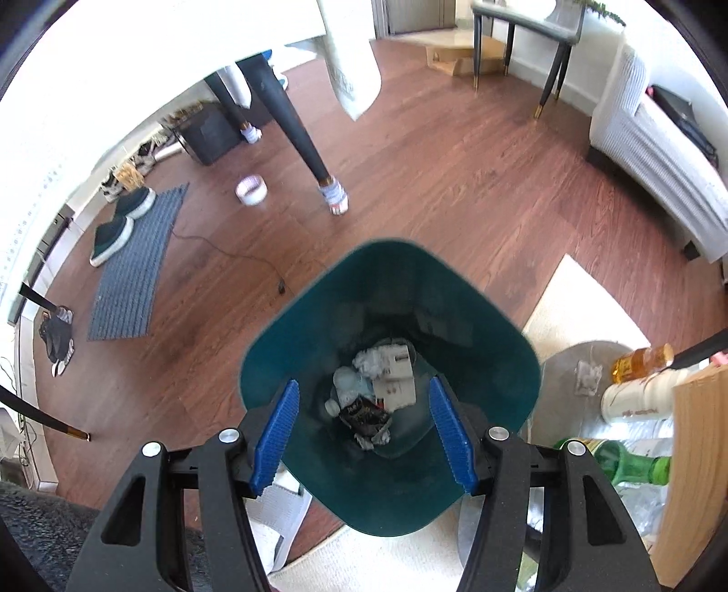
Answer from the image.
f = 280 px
* **camera range to point (590, 201):** 58.7 cm
* **point (202, 252) camera distance:** 65.1 cm
* **nearest to cam (point (151, 395)|point (563, 375)):** point (563, 375)
* **closer to viewer point (256, 388) vs point (389, 365):** point (256, 388)
* **point (526, 202) depth:** 60.0 cm
